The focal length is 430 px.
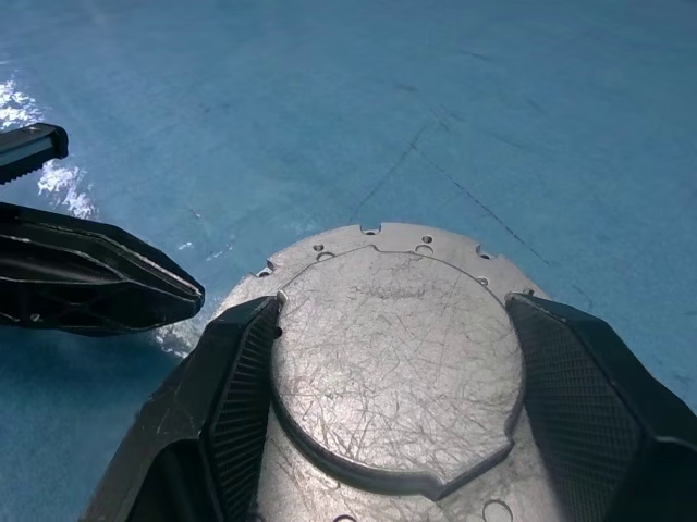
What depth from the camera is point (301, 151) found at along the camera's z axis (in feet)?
0.719

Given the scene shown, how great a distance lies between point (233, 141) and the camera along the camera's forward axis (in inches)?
8.88

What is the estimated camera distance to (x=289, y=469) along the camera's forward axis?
0.273 ft

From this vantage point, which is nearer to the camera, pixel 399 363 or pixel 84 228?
pixel 399 363

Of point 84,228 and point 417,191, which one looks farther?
point 417,191

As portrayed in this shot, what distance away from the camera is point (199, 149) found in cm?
22.2

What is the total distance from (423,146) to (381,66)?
8.5cm

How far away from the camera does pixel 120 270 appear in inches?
4.48

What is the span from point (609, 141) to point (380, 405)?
208 mm

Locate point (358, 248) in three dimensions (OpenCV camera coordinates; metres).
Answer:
(0.004, -0.004, 0.119)

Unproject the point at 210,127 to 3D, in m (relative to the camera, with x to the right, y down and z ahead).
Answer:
(-0.074, -0.074, 0.234)

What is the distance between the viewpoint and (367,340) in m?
0.097

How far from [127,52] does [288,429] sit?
304mm

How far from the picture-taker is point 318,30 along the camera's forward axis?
308mm

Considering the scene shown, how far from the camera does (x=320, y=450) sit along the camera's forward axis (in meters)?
0.082

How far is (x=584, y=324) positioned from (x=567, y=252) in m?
0.106

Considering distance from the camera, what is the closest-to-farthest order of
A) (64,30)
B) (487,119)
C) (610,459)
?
(610,459) → (487,119) → (64,30)

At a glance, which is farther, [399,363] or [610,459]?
[399,363]

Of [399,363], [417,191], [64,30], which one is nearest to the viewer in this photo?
[399,363]

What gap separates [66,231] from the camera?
118 mm

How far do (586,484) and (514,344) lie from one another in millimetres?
31

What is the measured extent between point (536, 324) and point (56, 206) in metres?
0.208

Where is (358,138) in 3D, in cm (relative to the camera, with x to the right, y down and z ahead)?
(0.7, -6.5, 22.5)
